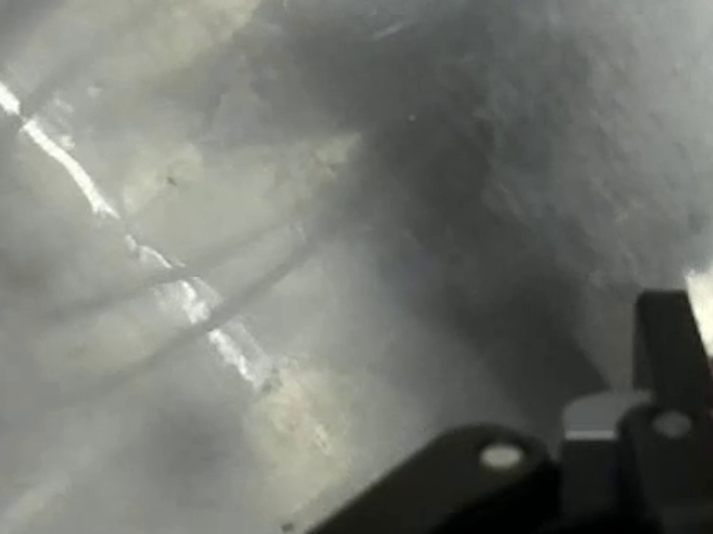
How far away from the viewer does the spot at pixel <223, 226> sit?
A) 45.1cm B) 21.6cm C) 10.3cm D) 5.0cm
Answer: B
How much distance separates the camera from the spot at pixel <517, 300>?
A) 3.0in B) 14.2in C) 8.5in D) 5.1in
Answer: C
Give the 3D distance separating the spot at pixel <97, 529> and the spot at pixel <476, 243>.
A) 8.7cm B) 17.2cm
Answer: A
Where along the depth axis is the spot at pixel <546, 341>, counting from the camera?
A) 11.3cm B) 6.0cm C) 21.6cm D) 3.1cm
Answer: C
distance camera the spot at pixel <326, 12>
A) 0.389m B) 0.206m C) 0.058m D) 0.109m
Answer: B
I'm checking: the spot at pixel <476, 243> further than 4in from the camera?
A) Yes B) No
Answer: A
